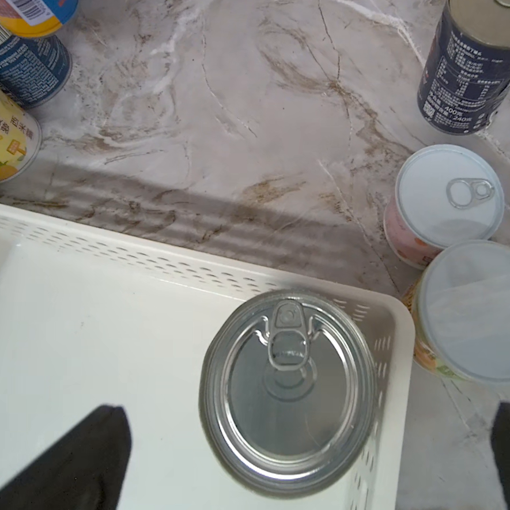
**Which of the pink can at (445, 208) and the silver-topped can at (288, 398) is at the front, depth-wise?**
The silver-topped can

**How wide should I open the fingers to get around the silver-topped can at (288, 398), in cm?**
8.4 cm

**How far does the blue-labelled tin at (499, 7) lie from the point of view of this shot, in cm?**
27.3 cm

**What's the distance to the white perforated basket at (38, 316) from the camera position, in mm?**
308 mm

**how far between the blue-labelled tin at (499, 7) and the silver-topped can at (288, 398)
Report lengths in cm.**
27.3 cm

